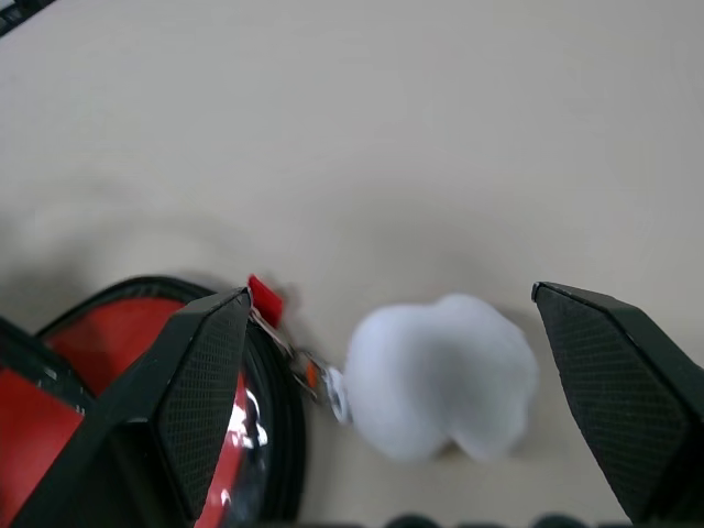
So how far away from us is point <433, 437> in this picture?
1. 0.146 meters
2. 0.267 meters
1
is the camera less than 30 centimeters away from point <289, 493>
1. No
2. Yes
2
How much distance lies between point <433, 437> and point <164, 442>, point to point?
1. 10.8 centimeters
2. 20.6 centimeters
1
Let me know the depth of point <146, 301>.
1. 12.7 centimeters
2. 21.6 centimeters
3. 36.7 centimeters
2
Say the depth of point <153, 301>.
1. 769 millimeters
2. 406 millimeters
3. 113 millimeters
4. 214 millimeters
4
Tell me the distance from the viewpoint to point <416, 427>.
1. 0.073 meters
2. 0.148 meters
2
